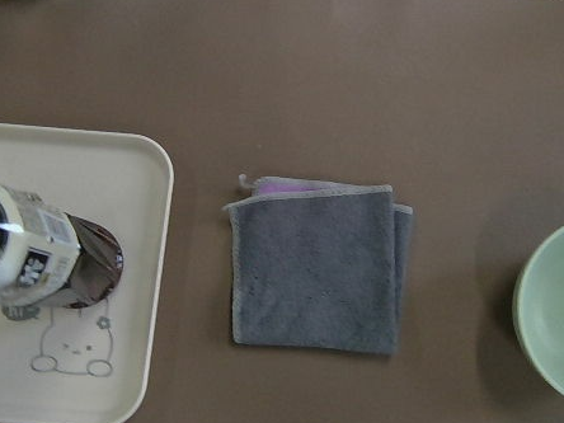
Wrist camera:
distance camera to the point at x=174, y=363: 0.438 meters
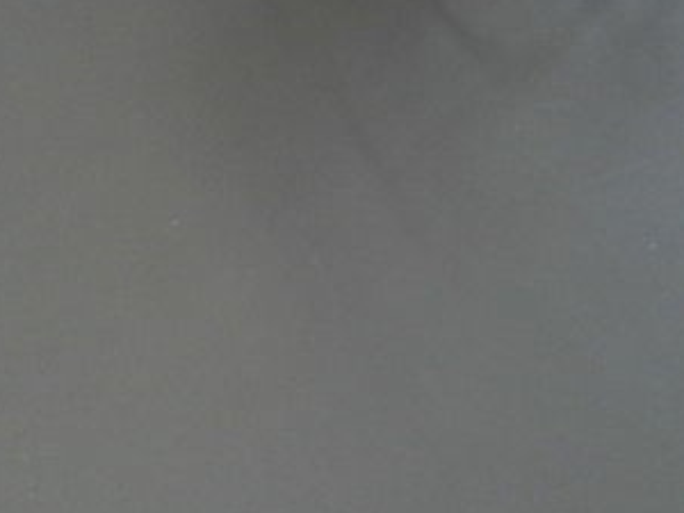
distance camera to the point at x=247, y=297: 0.330 meters
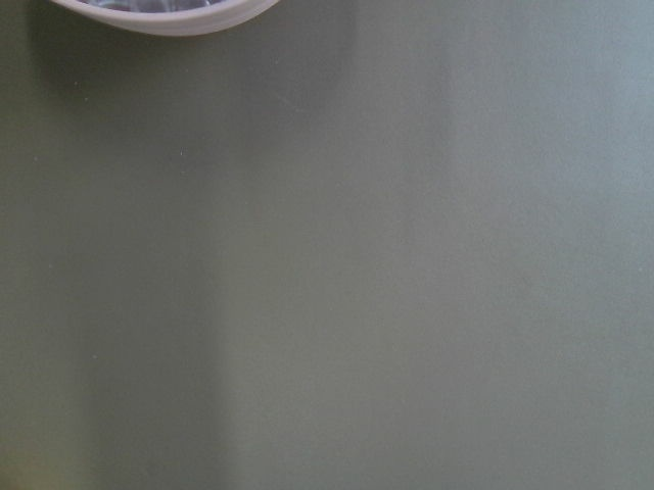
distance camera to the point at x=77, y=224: 0.300 meters
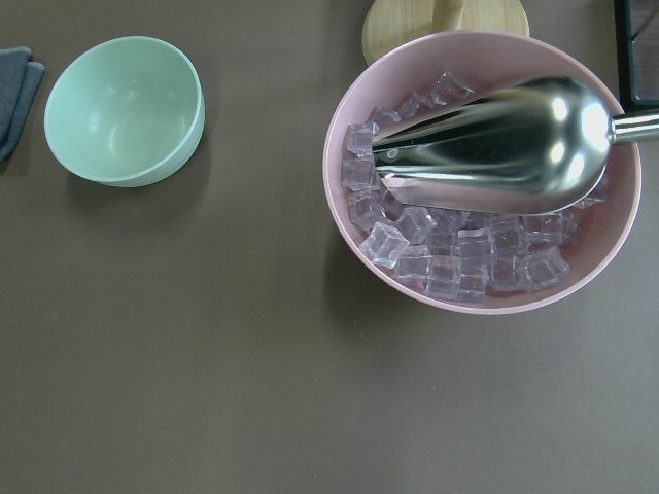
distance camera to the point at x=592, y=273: 0.283 meters
